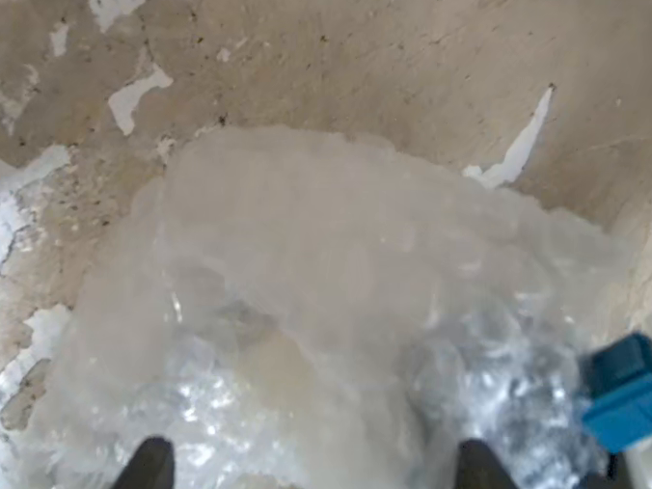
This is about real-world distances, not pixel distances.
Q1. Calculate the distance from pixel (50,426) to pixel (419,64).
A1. About 12.4 cm

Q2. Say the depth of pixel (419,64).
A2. About 17.8 cm

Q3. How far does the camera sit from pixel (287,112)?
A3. About 16.1 cm

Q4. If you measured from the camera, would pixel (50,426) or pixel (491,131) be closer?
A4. Pixel (50,426)

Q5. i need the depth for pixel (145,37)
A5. About 13.7 cm

